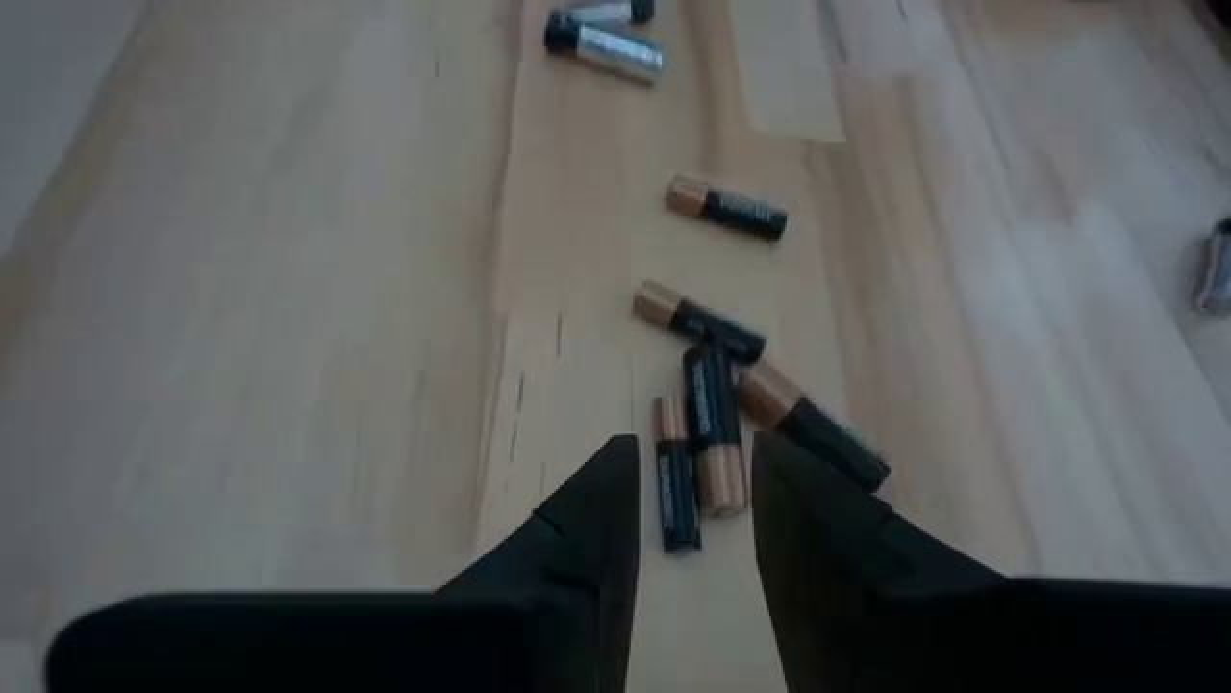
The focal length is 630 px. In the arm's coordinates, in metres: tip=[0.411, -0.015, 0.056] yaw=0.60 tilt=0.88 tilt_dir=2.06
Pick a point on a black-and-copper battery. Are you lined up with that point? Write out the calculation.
Black-and-copper battery: at (678, 478)
Going straight down, the gripper lands at: (626, 538)
Error right in the picture ≈ 0.014 m
Error up in the picture ≈ 0.015 m
Picture right, in the arm's axes = (cos(yaw), sin(yaw)) = (cos(0.60), sin(0.60)) = (0.825, 0.565)
Picture up, in the arm's axes = (-sin(yaw), cos(yaw)) = (-0.565, 0.825)
Move = error right · picture right + error up · picture up = 0.014 · (0.825, 0.565) + 0.015 · (-0.565, 0.825) = (0.003, 0.020) m
Goal = tip + move = (0.411, -0.015) + (0.003, 0.020) = (0.414, 0.005) m
Length of the move = √(0.003² + 0.020²) = 0.02022 m
Lined up (within 0.02 m)? 0.02022 ≥ 0.02, so no
